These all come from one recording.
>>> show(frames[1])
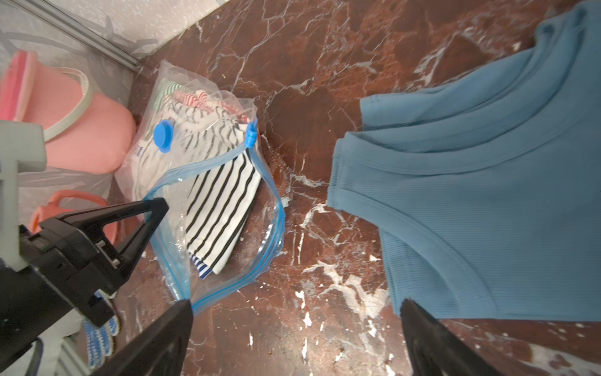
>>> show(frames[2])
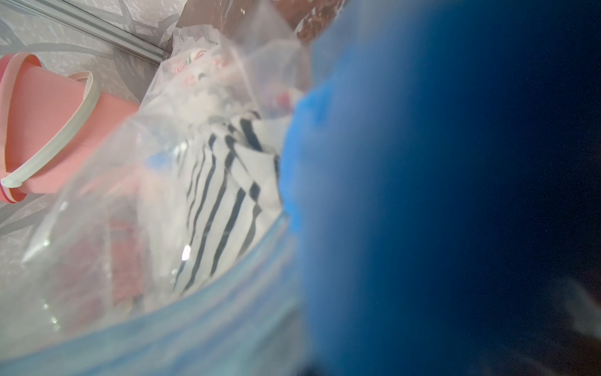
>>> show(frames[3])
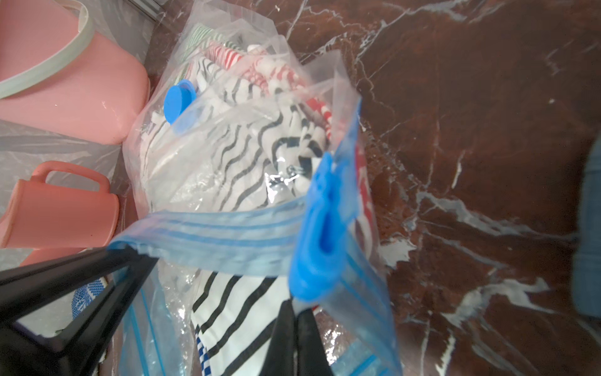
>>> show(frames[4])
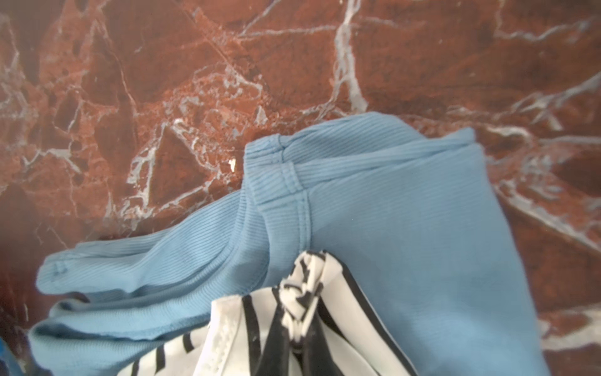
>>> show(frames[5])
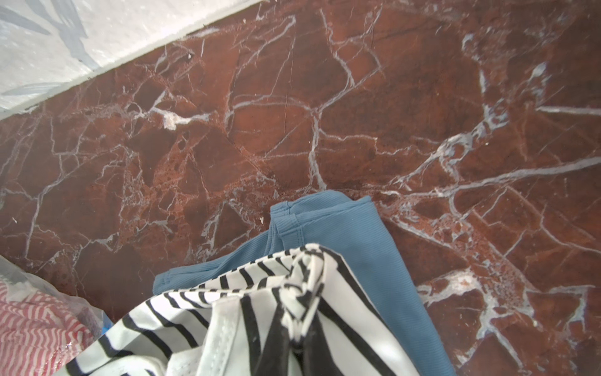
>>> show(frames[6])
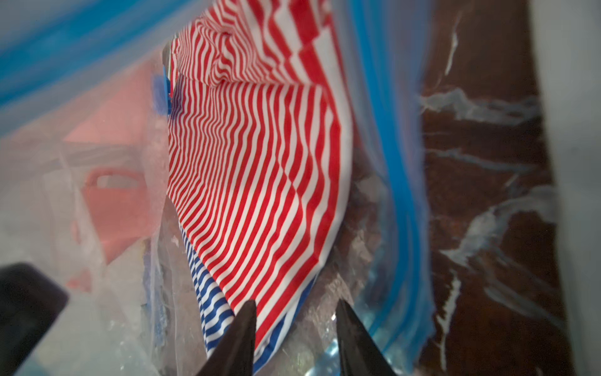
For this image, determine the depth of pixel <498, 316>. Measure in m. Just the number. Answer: 0.068
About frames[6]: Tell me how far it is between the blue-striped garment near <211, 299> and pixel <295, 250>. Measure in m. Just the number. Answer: 0.096
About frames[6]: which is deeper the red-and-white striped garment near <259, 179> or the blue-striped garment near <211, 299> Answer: blue-striped garment
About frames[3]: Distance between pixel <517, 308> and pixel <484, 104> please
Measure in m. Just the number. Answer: 0.095
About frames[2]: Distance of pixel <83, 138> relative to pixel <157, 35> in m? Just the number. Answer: 0.321
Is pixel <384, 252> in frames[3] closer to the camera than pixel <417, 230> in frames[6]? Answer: no
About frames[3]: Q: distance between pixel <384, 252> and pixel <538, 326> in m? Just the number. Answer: 0.065
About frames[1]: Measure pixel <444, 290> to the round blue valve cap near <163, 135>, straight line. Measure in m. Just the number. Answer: 0.411
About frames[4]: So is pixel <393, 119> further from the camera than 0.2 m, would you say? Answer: no
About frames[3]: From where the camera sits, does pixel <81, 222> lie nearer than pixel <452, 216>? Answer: no
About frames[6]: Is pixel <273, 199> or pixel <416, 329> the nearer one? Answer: pixel <416, 329>
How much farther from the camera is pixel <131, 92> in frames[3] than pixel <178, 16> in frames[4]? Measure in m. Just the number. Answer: 0.251
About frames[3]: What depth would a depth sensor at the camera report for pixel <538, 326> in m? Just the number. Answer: 0.090
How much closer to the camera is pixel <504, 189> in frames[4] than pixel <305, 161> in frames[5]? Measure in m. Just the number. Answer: 0.128
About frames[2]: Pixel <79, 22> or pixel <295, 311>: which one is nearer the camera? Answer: pixel <295, 311>
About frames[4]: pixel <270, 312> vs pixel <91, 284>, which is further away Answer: pixel <91, 284>
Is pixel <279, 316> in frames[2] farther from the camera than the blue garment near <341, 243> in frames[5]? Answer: no
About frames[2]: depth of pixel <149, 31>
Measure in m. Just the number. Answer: 0.485
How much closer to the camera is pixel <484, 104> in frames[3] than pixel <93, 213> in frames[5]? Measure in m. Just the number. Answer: 0.160
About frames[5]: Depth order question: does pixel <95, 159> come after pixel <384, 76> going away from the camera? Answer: yes
